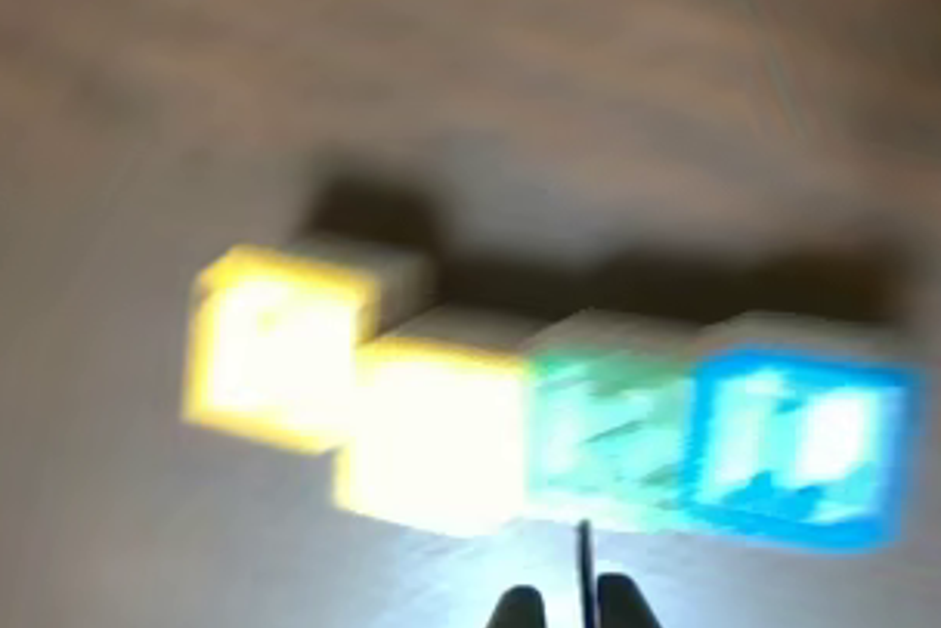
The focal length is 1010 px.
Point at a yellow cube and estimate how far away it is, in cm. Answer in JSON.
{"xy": [434, 456], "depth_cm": 17.4}
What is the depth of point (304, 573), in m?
0.22
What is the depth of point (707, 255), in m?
0.19
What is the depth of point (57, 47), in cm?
21.4
